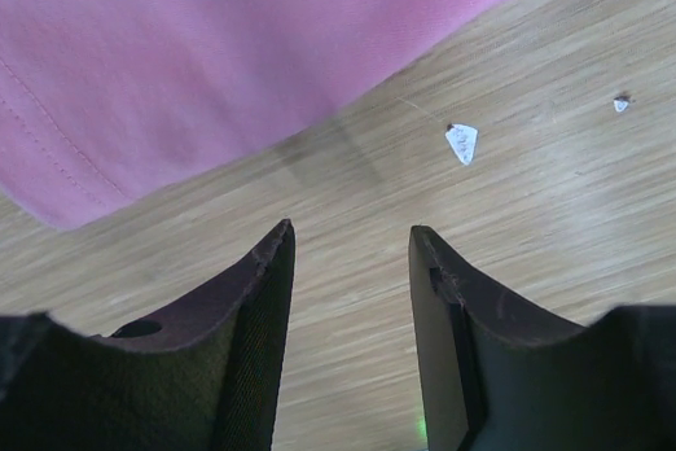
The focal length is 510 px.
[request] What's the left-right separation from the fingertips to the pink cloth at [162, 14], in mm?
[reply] 46 mm left
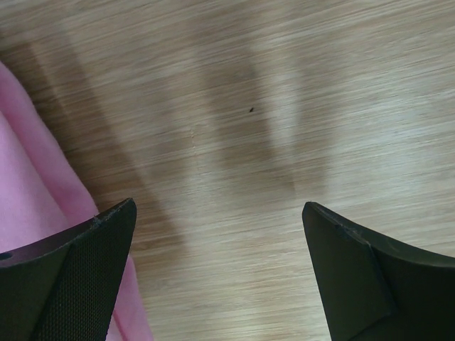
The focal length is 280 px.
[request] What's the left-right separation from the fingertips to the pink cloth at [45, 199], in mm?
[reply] 86 mm left
